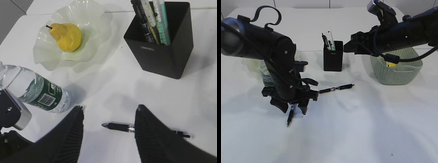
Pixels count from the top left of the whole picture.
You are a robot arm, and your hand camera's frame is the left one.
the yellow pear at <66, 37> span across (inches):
2.8
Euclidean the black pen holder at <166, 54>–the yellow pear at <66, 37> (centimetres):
26.7
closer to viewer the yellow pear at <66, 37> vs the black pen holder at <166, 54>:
black pen holder
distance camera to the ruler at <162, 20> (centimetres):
25.4
